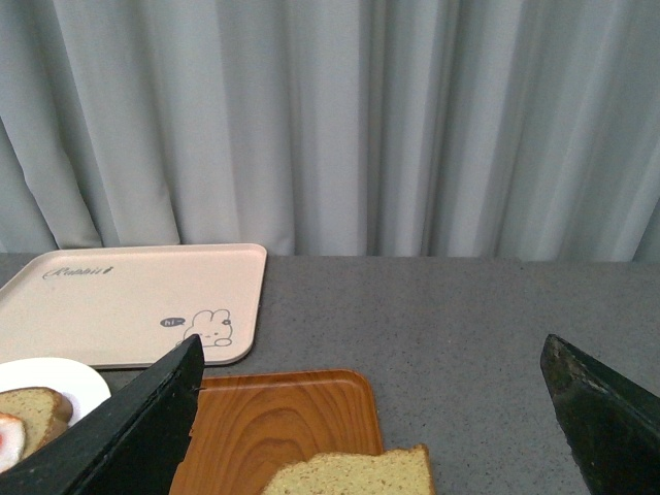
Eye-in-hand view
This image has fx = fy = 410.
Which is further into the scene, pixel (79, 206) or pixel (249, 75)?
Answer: Pixel (79, 206)
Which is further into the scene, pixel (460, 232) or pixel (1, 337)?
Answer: Pixel (460, 232)
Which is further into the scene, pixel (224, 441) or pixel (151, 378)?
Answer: Pixel (224, 441)
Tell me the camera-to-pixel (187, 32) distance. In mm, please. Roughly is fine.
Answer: 521mm
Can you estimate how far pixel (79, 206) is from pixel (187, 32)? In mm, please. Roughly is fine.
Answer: 326mm
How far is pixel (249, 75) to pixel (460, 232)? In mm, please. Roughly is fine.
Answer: 412mm
